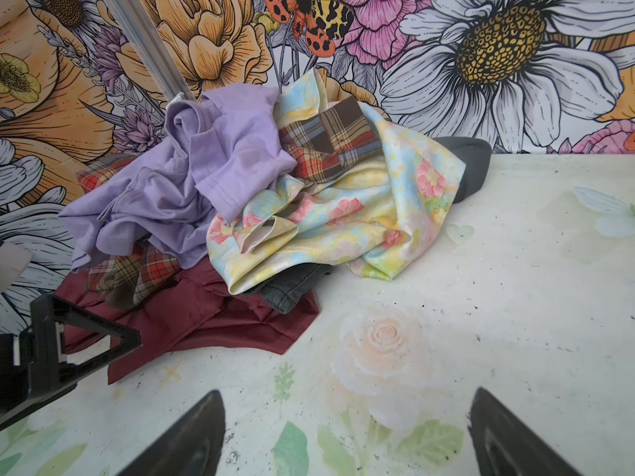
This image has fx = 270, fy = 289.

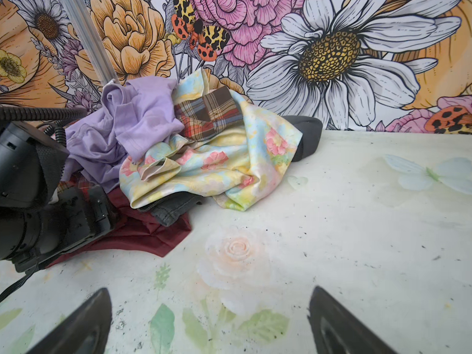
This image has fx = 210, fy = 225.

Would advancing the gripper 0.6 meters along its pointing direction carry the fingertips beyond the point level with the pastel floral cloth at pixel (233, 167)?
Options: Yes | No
Yes
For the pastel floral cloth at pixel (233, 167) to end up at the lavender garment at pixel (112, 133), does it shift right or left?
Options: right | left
left
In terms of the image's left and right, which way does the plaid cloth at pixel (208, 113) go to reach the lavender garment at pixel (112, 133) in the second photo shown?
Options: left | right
left
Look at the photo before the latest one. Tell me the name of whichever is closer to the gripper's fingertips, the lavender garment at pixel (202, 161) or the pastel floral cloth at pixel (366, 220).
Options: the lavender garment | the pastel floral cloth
the pastel floral cloth
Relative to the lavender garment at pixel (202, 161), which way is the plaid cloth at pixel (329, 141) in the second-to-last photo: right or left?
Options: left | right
right
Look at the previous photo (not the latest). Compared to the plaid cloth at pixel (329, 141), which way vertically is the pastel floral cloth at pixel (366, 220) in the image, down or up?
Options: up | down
down
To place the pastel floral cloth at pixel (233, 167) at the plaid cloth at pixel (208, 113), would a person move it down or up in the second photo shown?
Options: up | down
up
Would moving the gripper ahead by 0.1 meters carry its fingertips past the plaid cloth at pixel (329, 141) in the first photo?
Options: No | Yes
No
